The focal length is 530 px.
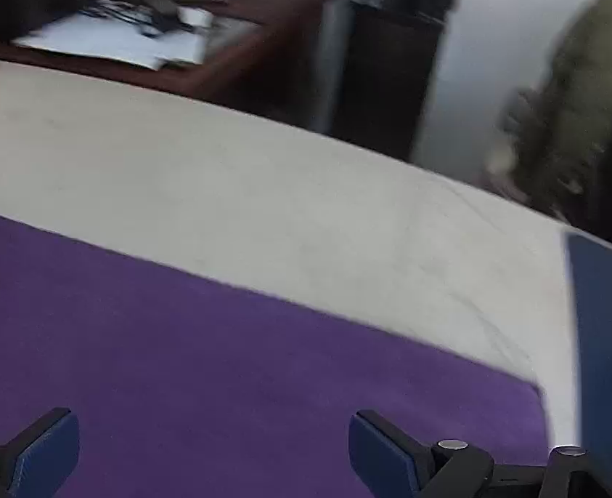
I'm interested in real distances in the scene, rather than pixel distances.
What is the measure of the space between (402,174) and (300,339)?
0.256 m

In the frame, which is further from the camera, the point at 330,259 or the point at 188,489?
the point at 330,259

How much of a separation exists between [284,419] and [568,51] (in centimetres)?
105.6

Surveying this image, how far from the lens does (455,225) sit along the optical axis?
0.489m

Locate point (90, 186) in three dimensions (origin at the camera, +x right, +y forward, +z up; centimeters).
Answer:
(-18.4, 44.1, 5.6)

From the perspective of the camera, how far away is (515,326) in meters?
0.398

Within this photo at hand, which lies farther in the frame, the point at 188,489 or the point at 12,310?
the point at 12,310

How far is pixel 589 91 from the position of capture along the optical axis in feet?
3.240

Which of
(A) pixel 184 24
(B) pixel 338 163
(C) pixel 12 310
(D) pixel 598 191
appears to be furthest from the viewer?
(D) pixel 598 191

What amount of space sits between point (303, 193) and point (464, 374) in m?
0.217

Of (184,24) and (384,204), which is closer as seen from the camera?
(384,204)

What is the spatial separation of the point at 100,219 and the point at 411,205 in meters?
0.276

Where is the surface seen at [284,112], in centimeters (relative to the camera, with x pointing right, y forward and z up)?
(-6.2, 171.8, 43.9)

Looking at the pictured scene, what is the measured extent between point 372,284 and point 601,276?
0.253 m

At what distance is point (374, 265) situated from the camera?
42.0cm

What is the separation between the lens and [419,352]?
0.358 m

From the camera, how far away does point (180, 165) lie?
1.592 feet

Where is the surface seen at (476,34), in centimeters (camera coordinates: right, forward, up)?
(61.6, 173.7, 74.3)

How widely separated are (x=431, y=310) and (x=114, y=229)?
248 millimetres

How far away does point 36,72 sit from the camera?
2.036ft

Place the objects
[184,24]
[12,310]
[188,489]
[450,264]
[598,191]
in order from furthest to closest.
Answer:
[598,191] > [184,24] > [450,264] > [12,310] > [188,489]

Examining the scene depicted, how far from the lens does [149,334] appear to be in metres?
0.326

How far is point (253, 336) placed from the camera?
0.340 m
